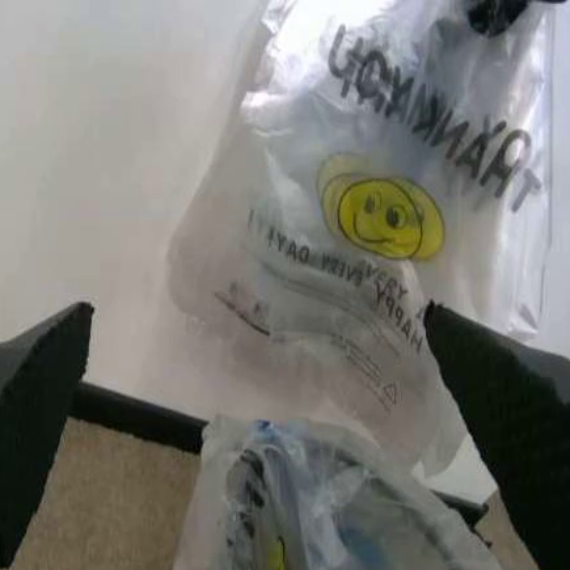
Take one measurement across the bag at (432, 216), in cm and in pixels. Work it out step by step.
True span ≈ 30.3 cm
Endpoints: (226, 133), (544, 262)
Span in the image = √((544 − 226)² + (262 − 133)²) = 343 px
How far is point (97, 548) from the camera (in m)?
0.495
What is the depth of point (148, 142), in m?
0.424
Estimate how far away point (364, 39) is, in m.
0.364
